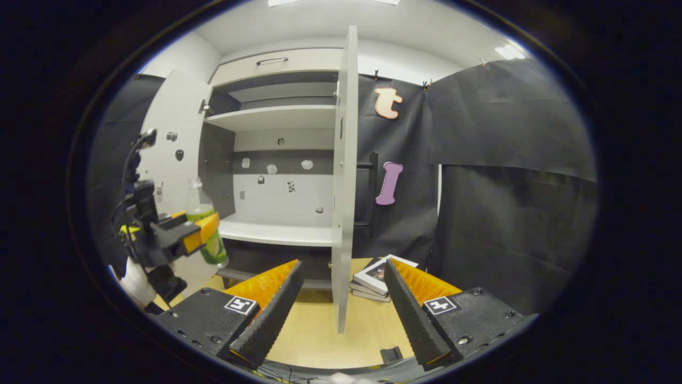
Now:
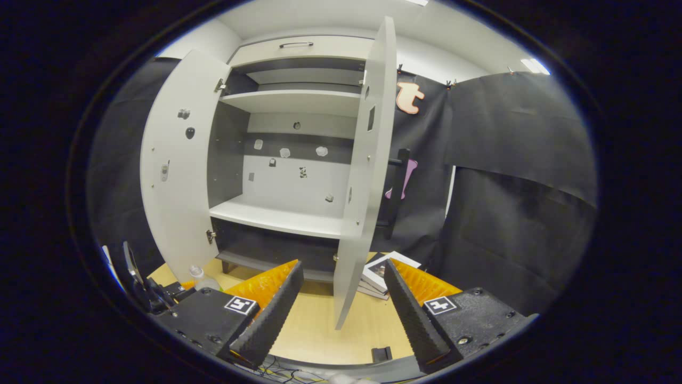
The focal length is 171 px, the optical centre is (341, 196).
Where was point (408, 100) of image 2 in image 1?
[387, 105]
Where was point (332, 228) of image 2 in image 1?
[323, 237]
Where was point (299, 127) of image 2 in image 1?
[283, 142]
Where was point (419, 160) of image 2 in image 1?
[404, 163]
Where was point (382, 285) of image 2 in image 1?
[382, 288]
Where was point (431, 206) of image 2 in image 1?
[422, 206]
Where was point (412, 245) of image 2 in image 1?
[408, 247]
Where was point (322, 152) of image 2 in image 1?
[308, 165]
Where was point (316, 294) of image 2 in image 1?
[317, 302]
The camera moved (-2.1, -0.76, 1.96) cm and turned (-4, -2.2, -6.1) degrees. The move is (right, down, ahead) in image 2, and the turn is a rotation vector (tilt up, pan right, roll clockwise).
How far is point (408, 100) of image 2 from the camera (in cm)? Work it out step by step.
Same point in image 1: (387, 105)
Lens distortion: too large to triangulate
Depth by eye ≈ 86.8 cm
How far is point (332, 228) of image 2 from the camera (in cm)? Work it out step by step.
Same point in image 1: (323, 237)
Lens distortion: too large to triangulate
Depth by eye ≈ 55.8 cm
